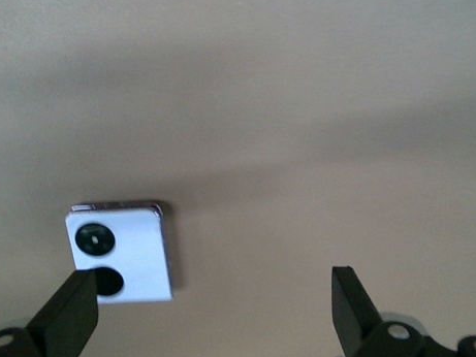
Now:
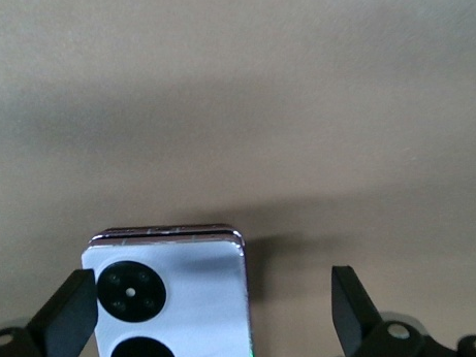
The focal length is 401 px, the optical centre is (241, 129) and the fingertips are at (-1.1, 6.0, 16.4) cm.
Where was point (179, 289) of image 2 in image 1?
[123, 238]
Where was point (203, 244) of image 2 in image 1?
[137, 213]
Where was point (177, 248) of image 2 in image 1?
[122, 215]
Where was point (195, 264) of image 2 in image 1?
[132, 225]
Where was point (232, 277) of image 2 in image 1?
[154, 232]
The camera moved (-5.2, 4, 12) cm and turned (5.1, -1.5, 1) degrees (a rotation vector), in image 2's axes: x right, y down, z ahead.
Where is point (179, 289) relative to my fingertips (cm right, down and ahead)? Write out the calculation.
Match in image 1: (123, 238)
Lens distortion: small
Without the rotation = (123, 238) rotated by (-5.1, 1.5, -1) degrees = (133, 278)
Disparity in x = 133 - 179 = -46 px
Pixels from centre = 133 - 241 = -108 px
Depth = (focal length × move right - pixels from centre × move ahead) / disparity = (401 × (-5.2) - (-108) × 12) / (-46) = (-2085.2 - (-1296)) / (-46) = -789.2 / (-46) = 17.2 cm
Right of the camera = (x - centre x) × depth / focal length = (179 - 241) × 17.2 / 401 = -2.7 cm
Down from the camera = (y - centre y) × depth / focal length = (289 - 129) × 17.2 / 401 = 6.9 cm
Offset = (right, down, depth) - fingertips = (-2.7, 6.9, 17.2) - (-1.1, 6.0, 16.4) = (-1.6, 0.9, 0.8) cm
Between the fingers? maybe
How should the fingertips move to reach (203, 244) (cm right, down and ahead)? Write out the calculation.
Match in image 1: (137, 213)
Lens distortion: small
Without the rotation = (137, 213) rotated by (-5.1, 1.5, -1) degrees = (148, 252)
Disparity in x = 148 - 203 = -55 px
Pixels from centre = 148 - 241 = -93 px
Depth = (focal length × move right - pixels from centre × move ahead) / disparity = (401 × (-5.2) - (-93) × 12) / (-55) = (-2085.2 - (-1116)) / (-55) = -969.2 / (-55) = 17.6 cm
Right of the camera = (x - centre x) × depth / focal length = (203 - 241) × 17.6 / 401 = -1.7 cm
Down from the camera = (y - centre y) × depth / focal length = (244 - 129) × 17.6 / 401 = 5.0 cm
Offset = (right, down, depth) - fingertips = (-1.7, 5.0, 17.6) - (-1.1, 6.0, 16.4) = (-0.6, -1.0, 1.2) cm
Between the fingers? maybe
